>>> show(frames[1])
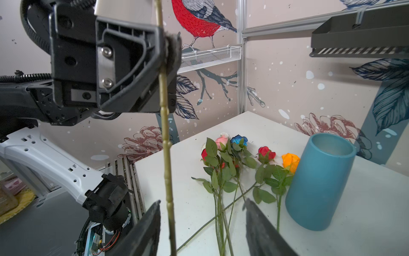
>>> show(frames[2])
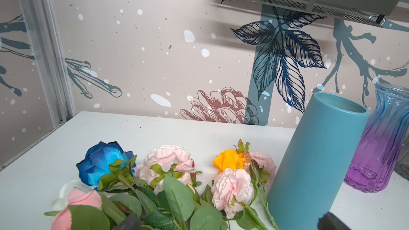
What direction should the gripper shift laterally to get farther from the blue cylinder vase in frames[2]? left
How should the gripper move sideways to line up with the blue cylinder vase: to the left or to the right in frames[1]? right
